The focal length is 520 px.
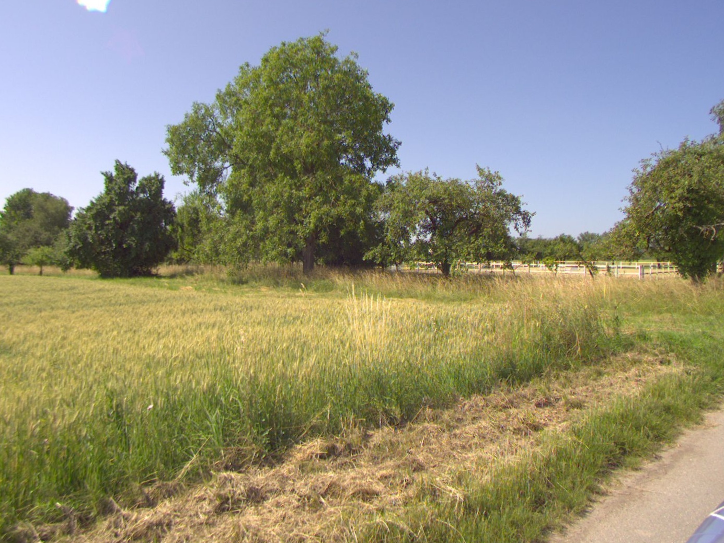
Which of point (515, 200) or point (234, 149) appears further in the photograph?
point (234, 149)

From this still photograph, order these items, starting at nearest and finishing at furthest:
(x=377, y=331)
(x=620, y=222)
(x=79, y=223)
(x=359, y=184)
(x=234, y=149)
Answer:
1. (x=377, y=331)
2. (x=620, y=222)
3. (x=359, y=184)
4. (x=234, y=149)
5. (x=79, y=223)

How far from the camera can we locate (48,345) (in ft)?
19.8

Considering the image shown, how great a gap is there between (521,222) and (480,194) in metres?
2.34

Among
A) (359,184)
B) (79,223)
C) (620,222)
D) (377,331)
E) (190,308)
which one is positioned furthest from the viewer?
(79,223)

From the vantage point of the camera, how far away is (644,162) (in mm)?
19637

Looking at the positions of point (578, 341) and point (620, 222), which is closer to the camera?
point (578, 341)

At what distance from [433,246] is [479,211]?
9.98 ft

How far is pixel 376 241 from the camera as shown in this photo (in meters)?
31.2

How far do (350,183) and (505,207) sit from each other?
7608mm

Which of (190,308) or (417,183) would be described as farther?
(417,183)

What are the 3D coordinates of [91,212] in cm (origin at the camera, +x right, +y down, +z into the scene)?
(-1733, -361, 3160)

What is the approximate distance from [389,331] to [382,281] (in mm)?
17174

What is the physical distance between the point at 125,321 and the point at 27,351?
313 centimetres

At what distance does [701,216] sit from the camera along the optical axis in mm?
19559

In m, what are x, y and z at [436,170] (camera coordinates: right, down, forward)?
(3.63, -4.81, 26.06)

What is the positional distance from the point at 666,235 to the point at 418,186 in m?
9.99

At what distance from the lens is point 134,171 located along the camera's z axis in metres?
33.9

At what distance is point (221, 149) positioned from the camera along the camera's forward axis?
31563mm

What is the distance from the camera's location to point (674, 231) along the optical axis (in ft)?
67.3

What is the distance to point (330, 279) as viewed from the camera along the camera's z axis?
87.8ft

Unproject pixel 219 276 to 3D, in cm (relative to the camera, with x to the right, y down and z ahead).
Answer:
(-917, 33, 3257)

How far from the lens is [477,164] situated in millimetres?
24939
